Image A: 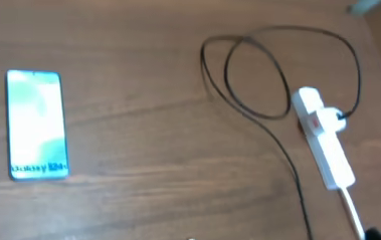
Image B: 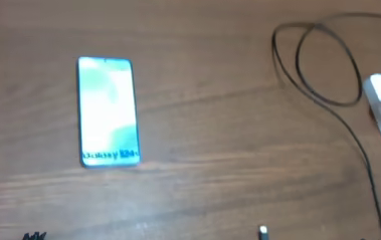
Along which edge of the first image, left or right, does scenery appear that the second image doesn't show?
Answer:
right
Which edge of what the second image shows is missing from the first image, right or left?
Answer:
left
